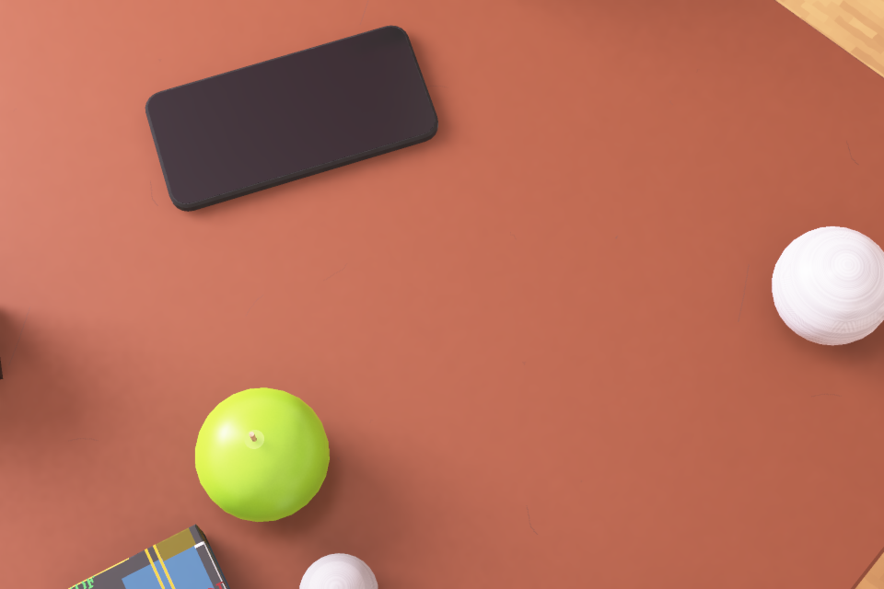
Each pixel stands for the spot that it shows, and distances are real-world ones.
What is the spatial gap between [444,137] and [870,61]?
1.17 meters

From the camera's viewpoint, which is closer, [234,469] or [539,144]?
[234,469]

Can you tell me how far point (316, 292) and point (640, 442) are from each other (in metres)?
0.20

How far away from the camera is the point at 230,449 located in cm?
70.2

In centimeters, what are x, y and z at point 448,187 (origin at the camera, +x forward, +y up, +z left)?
(81.5, 6.1, -0.4)

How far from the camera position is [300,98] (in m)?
0.83

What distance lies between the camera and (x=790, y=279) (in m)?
0.74

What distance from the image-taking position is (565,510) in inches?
29.58

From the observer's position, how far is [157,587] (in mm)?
713

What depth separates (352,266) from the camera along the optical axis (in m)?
0.80

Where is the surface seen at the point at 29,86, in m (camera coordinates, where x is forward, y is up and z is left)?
(0.841, 0.122, 0.242)

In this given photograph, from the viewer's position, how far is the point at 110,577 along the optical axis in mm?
715

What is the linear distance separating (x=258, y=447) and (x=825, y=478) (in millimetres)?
298

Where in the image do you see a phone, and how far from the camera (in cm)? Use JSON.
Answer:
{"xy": [290, 118], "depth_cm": 82.2}

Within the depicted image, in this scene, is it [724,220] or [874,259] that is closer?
[874,259]

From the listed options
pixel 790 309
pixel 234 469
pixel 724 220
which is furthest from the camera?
pixel 724 220

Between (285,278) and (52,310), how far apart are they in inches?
5.12

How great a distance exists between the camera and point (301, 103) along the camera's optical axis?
82.6 centimetres
